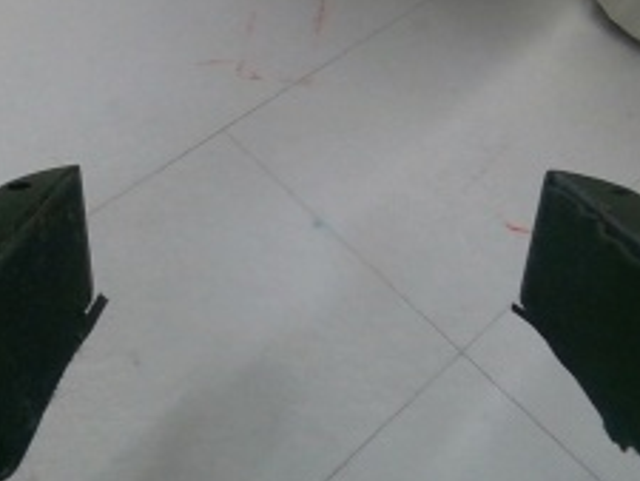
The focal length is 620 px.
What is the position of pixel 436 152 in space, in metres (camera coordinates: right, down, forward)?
(0.033, -0.025, 0.183)

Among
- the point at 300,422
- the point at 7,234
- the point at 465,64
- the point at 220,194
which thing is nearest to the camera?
the point at 7,234

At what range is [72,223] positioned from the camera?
9.6cm

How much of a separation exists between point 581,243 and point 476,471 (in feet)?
0.212

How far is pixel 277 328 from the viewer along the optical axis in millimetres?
148

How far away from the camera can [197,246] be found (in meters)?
0.158

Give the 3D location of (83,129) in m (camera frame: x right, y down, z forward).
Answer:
(-0.069, -0.032, 0.175)

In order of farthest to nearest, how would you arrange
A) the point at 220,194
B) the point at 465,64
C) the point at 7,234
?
1. the point at 465,64
2. the point at 220,194
3. the point at 7,234

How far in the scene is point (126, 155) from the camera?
172 millimetres

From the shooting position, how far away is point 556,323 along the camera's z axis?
101mm

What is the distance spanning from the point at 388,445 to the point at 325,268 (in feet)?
0.152

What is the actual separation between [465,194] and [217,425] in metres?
0.092

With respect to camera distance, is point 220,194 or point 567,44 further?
point 567,44

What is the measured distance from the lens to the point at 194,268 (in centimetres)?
15.5

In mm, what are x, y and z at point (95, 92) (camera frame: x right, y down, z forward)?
(-68, -45, 183)

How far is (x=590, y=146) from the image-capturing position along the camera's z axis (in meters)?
0.189

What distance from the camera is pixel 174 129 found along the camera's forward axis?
17.9 centimetres

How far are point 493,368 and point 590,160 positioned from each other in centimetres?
7.5

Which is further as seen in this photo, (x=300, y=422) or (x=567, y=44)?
(x=567, y=44)

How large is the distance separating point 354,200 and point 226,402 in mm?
66

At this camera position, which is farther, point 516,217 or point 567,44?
point 567,44

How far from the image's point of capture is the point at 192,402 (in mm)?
136
